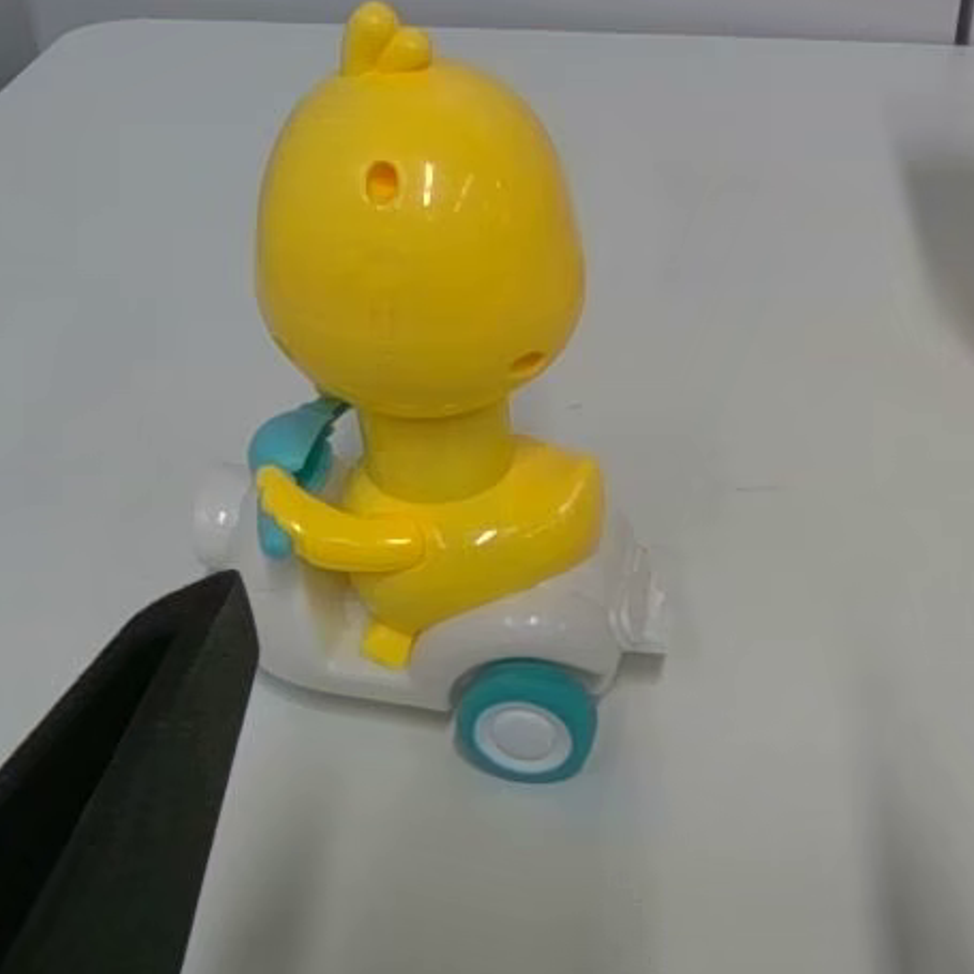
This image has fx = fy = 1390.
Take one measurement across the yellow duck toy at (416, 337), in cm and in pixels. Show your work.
Physical size ≈ 9.8 cm
Edge pixels: (387, 5), (441, 619)
Size in pixels = √((441 − 387)² + (619 − 5)²) = 616 px
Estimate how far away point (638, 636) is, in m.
0.265
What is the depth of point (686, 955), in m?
0.228
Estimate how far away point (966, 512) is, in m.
0.326
